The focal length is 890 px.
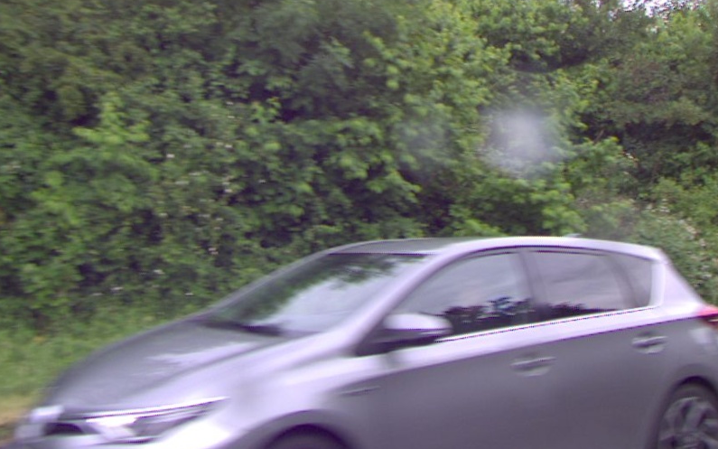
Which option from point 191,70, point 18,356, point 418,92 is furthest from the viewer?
point 418,92

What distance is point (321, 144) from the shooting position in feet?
41.7

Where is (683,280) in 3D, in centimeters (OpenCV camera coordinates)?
(191, 32, 556)

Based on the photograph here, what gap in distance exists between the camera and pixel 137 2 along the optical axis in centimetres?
1274

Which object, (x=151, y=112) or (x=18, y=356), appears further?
(x=151, y=112)

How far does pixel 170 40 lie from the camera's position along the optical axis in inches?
483

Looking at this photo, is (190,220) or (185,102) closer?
(190,220)

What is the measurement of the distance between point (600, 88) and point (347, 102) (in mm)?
9935

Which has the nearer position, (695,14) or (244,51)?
(244,51)

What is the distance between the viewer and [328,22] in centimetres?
1424

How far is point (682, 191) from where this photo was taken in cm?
1532

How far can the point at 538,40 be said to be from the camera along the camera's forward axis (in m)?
21.1

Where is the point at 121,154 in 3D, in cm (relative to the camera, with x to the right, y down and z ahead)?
(-282, -79, 1025)

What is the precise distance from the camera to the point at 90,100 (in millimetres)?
11702

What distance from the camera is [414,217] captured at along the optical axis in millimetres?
14057

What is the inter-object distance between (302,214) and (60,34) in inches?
166

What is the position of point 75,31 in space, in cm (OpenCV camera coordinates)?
(-380, -249, 1151)

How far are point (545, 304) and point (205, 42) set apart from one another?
28.9ft

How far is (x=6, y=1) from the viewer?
12.6 metres

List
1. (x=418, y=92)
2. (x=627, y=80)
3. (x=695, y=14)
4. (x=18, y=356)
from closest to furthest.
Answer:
(x=18, y=356) < (x=418, y=92) < (x=627, y=80) < (x=695, y=14)

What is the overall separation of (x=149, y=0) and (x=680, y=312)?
10.1 metres

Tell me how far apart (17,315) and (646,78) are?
15338 mm

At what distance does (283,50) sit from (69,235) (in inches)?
158
